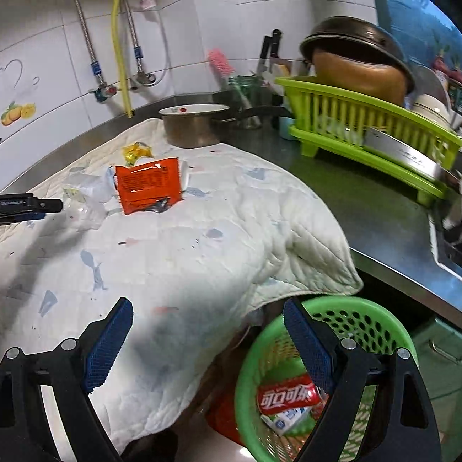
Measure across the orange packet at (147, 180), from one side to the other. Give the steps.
Real size ≈ 7.7 cm
Edges: (145, 163), (152, 211)
Apparent size = √((152 − 145)² + (211 − 163)²) = 49 px
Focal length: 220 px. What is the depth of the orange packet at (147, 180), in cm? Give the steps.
Distance from the camera = focal length × real size ÷ apparent size = 220 × 7.7 ÷ 49 = 34.6 cm
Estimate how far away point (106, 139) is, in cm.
52.7
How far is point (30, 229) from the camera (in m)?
0.39
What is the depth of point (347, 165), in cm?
39.7
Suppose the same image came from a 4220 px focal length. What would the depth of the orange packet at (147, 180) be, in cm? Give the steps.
Distance from the camera = focal length × real size ÷ apparent size = 4220 × 7.7 ÷ 49 = 663.1 cm
